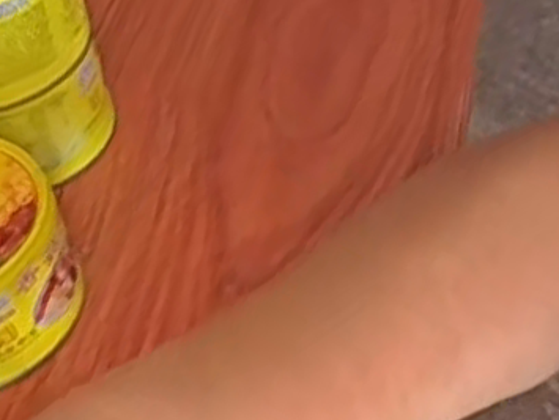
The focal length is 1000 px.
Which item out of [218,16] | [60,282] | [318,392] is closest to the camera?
[318,392]

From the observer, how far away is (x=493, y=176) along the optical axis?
0.322 metres

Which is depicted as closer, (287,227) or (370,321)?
(370,321)

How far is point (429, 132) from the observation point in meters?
0.405

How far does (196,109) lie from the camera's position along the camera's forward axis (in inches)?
16.78

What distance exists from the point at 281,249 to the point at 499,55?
1.286 metres

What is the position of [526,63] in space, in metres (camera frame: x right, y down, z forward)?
(0.398, -0.235, 1.579)

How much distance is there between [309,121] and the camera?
415 mm

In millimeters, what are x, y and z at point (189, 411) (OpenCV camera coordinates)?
(-20, 44, 228)

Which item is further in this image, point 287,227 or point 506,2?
point 506,2

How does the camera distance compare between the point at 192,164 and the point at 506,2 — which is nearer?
the point at 192,164

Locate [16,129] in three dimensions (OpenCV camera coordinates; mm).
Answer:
(-97, -30, 374)

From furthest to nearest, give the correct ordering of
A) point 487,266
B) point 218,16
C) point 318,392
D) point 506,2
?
1. point 506,2
2. point 218,16
3. point 487,266
4. point 318,392

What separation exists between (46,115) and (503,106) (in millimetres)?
1221

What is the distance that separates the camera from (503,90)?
152.1 centimetres

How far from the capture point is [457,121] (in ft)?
1.312

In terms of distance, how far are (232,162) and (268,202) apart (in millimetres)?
27

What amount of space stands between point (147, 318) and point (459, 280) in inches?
4.80

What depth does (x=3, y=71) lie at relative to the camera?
0.352 meters

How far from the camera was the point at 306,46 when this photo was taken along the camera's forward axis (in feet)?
1.477

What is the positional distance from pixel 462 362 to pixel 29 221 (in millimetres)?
144

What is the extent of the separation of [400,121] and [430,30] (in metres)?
0.057

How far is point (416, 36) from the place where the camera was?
1.450ft
